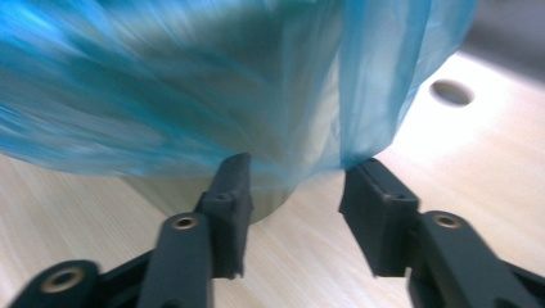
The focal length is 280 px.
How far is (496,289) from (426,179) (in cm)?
25.2

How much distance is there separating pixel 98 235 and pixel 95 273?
225 mm

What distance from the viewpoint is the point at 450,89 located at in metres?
0.35

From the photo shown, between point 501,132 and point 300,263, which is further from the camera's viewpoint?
point 501,132

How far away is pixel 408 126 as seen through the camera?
31.4 cm

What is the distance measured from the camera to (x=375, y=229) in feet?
0.25

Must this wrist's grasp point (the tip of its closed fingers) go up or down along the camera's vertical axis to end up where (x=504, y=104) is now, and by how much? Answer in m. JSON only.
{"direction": "up", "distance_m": 0.066}

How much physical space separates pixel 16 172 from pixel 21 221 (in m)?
0.06

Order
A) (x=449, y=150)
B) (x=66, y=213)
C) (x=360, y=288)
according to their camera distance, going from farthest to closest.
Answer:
1. (x=449, y=150)
2. (x=66, y=213)
3. (x=360, y=288)

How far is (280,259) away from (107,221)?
6.28 inches

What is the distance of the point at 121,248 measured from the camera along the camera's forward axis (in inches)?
9.31

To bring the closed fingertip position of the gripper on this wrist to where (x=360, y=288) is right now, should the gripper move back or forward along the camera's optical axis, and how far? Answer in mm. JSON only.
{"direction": "forward", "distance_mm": 104}

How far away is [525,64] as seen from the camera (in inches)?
55.02

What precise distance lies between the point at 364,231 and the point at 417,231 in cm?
1.8

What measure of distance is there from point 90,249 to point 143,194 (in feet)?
0.20

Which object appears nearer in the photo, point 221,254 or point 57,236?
point 221,254

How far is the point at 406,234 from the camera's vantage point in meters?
0.07

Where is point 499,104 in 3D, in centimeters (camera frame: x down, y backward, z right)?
(-6.0, -33.3, 27.3)

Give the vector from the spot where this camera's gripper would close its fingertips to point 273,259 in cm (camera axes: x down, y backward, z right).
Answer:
(8.1, -11.7, -0.8)

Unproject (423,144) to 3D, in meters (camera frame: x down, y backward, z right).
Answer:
(-0.010, -0.298, 0.162)

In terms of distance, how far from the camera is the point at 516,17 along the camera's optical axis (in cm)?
165.0

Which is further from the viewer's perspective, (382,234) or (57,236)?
(57,236)

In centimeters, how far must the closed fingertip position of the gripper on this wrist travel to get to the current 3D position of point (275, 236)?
14.4

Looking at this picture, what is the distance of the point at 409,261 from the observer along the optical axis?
0.07 metres

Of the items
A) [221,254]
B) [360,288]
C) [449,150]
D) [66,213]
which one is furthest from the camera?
[449,150]

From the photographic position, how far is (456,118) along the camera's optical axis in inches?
12.60

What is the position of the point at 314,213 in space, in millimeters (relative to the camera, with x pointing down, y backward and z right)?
(54, -252, 38)
